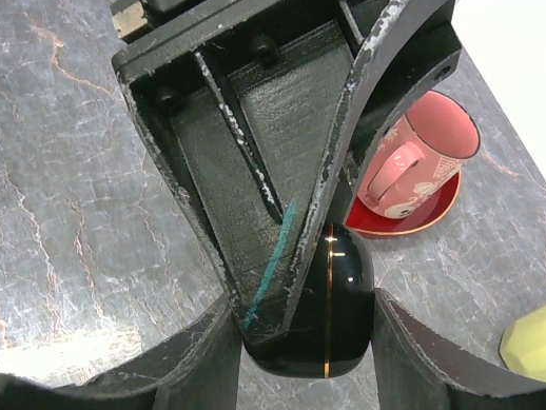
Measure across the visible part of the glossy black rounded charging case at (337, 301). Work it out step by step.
Actual span ≈ 4.8 cm
Endpoints: (287, 375), (369, 254)
Apparent span = √((369 - 287)² + (375 - 254)²) = 146 px
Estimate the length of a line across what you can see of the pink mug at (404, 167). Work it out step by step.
Actual span ≈ 13.6 cm
Endpoints: (367, 206), (463, 109)
Apparent span = √((463 - 367)² + (206 - 109)²) = 136 px
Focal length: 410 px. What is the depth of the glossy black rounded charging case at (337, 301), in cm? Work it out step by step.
Depth = focal length · actual span / apparent span = 410 · 4.8 / 146 = 13.5 cm
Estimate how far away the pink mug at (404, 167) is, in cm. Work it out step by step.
Depth = focal length · actual span / apparent span = 410 · 13.6 / 136 = 41.0 cm
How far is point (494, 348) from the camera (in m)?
0.44
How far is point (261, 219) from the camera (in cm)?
11.6
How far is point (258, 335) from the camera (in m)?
0.12
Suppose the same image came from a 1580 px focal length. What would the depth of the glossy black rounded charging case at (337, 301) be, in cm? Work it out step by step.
Depth = focal length · actual span / apparent span = 1580 · 4.8 / 146 = 51.9 cm
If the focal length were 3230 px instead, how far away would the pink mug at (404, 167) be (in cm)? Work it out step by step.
Depth = focal length · actual span / apparent span = 3230 · 13.6 / 136 = 323.0 cm
